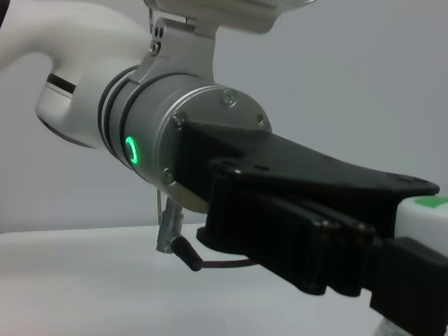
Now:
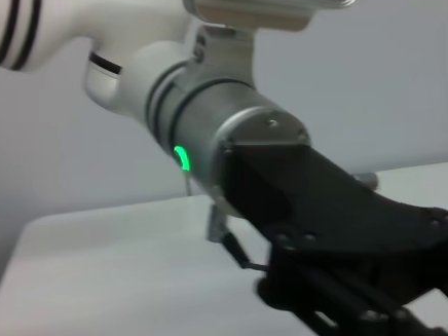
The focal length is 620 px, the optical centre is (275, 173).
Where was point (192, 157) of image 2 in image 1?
[141, 146]
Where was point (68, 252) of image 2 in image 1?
[19, 272]
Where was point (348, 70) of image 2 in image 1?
[327, 110]
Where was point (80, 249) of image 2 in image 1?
[33, 270]
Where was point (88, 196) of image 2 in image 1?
[49, 218]
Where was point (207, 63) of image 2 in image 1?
[163, 55]
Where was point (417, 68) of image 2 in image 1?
[396, 113]
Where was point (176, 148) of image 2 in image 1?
[125, 142]
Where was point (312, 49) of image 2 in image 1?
[292, 86]
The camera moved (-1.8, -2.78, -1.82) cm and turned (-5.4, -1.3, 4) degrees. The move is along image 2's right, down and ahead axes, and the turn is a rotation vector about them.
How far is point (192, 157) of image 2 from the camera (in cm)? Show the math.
In image 1: (141, 146)
Lens distortion: small
Corrected for the turn = (141, 146) rotated by (5.4, 1.3, -4) degrees = (151, 96)
Parallax in y = 96 - 157 = -61 px
Pixels from centre = 96 - 173 = -77 px
Depth = (focal length · move down - pixels from centre · move ahead) / parallax = (620 · (-2.78) - (-77) · (-1.82)) / (-61) = (-1723.6 - 140.14) / (-61) = -1863.74 / (-61) = 30.6 cm
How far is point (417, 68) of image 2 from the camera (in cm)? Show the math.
In image 1: (396, 113)
Lens distortion: small
Corrected for the turn = (396, 113) rotated by (5.4, 1.3, -4) degrees = (406, 44)
Parallax in y = 44 - 68 = -24 px
Pixels from centre = 44 - 173 = -129 px
Depth = (focal length · move down - pixels from centre · move ahead) / parallax = (620 · (-2.78) - (-129) · (-1.82)) / (-24) = (-1723.6 - 234.78) / (-24) = -1958.38 / (-24) = 81.6 cm
